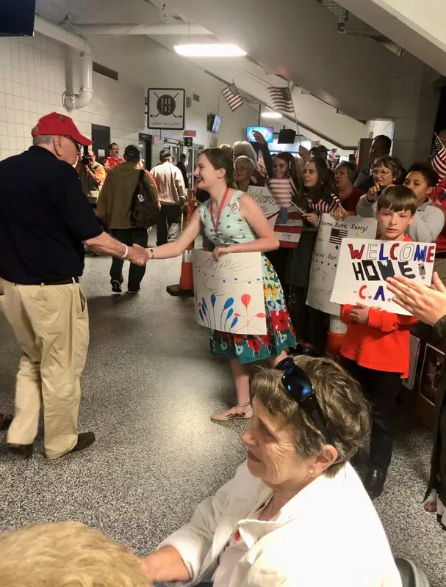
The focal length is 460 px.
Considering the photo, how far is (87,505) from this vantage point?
6.82 feet

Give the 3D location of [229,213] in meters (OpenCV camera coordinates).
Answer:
(0.04, -0.45, 2.57)

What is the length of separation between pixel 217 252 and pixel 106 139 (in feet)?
24.7

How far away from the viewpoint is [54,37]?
703 cm

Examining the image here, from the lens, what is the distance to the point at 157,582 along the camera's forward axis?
113 cm

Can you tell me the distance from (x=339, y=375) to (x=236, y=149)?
3.88 meters

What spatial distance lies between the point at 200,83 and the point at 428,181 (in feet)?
42.5

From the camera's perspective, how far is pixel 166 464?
240 centimetres

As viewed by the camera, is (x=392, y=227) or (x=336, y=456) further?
(x=392, y=227)

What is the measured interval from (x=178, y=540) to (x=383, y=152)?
4311mm

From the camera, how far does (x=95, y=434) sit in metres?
2.66

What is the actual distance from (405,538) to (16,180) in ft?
7.57

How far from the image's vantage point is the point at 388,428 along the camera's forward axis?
216 centimetres

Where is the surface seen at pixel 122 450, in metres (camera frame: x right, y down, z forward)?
(-0.55, 0.85, 2.52)

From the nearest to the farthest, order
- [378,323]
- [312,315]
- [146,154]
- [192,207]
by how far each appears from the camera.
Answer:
[378,323]
[312,315]
[192,207]
[146,154]

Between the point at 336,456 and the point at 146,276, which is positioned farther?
the point at 146,276

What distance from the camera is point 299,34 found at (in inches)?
206

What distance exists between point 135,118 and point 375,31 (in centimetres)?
608

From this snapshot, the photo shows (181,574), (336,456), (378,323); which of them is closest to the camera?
(336,456)

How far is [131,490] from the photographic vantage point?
2191 millimetres

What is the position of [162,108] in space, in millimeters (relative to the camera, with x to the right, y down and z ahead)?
(-1050, -3234, 8070)

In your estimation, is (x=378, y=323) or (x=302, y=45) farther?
(x=302, y=45)

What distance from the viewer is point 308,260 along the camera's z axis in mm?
3680
